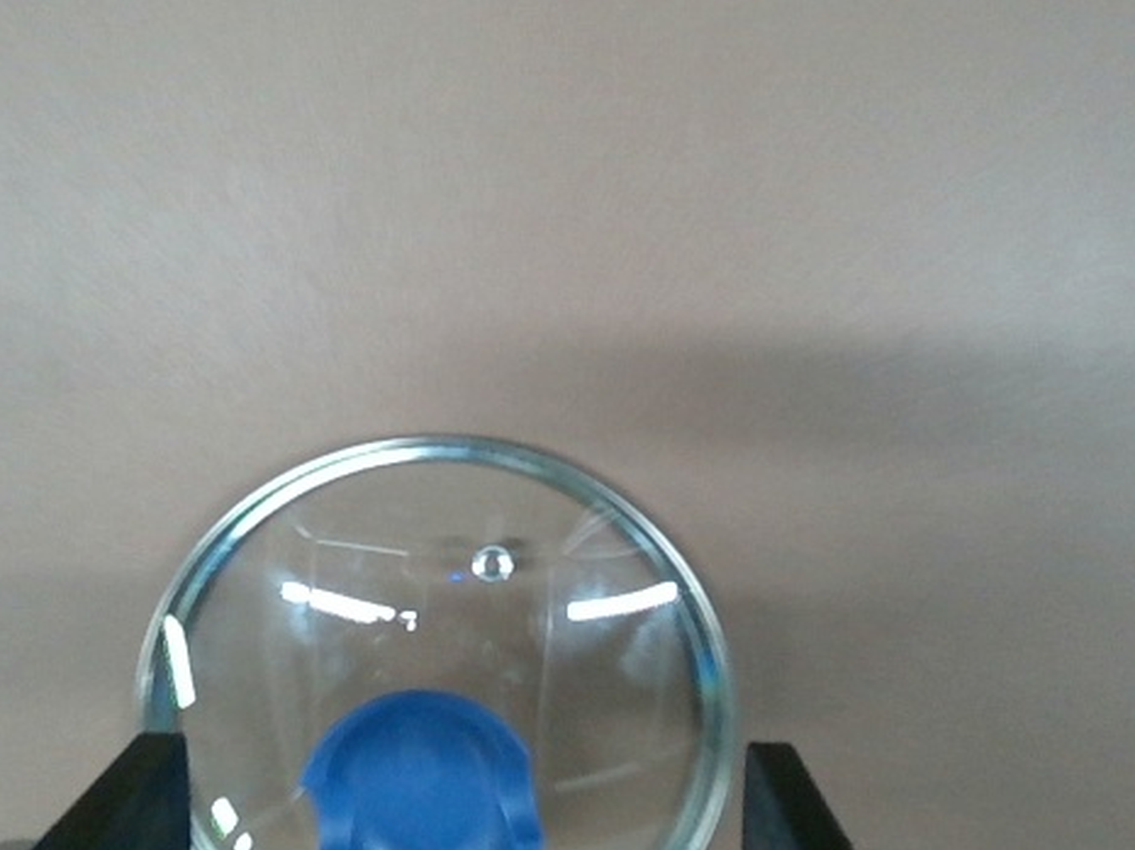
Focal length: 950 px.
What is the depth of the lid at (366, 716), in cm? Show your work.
Real span ≈ 17.2 cm
Endpoints: (144, 716), (731, 716)
Span in pixels = 731 - 144 = 587 px
Depth = focal length · real span / span in pixels = 950 · 17.2 / 587 = 27.8 cm
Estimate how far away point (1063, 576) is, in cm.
27.7
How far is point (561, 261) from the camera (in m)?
0.262
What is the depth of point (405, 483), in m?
0.268
